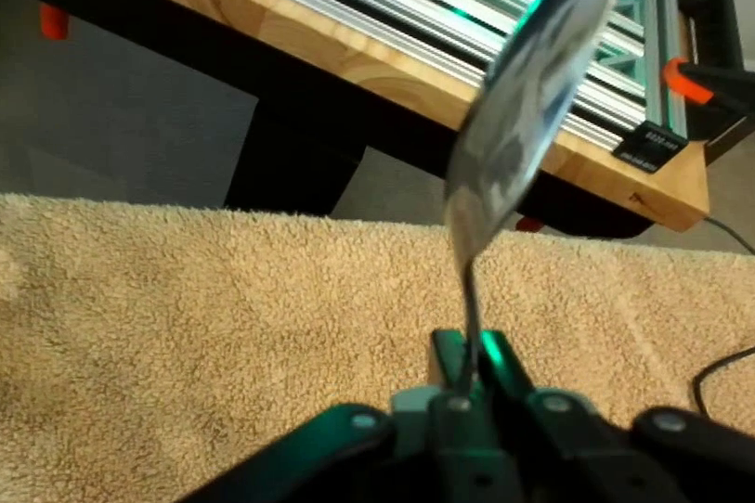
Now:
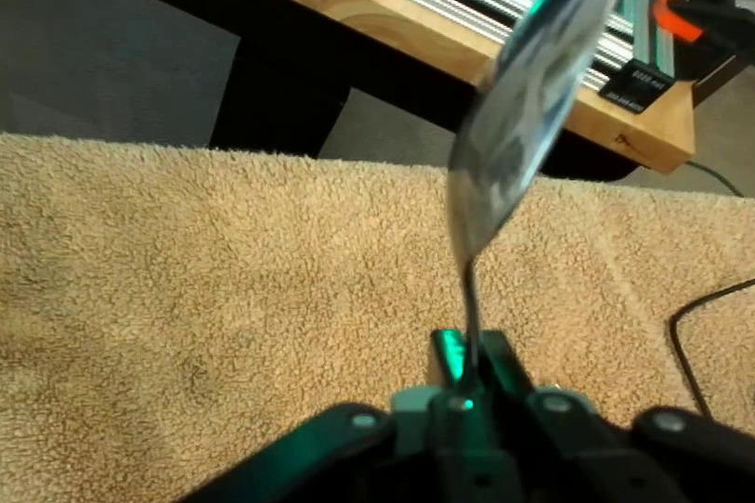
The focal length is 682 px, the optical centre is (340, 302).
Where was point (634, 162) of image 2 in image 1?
[649, 220]
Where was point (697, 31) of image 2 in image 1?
[708, 93]
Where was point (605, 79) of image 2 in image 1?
[618, 140]
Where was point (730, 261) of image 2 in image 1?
[751, 320]
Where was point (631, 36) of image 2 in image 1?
[643, 99]
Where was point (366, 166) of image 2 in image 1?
[386, 226]
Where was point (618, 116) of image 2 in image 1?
[631, 175]
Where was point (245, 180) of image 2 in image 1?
[267, 241]
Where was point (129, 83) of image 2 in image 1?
[145, 138]
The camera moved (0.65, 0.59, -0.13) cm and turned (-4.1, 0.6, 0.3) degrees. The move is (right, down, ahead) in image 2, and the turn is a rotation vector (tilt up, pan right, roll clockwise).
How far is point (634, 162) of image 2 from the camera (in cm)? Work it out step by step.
Match in image 1: (649, 220)
Lens distortion: small
Corrected for the turn = (649, 220) rotated by (4.1, -0.6, -0.3) degrees = (643, 169)
Disparity in x = 643 − 634 = 9 px, too small to triangulate
Depth ≈ 54.5 cm
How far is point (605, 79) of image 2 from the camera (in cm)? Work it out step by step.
Match in image 1: (618, 140)
Lens distortion: small
Corrected for the turn = (618, 140) rotated by (4.1, -0.6, -0.3) degrees = (614, 87)
Disparity in x = 614 − 605 = 9 px, too small to triangulate
Depth ≈ 49.9 cm
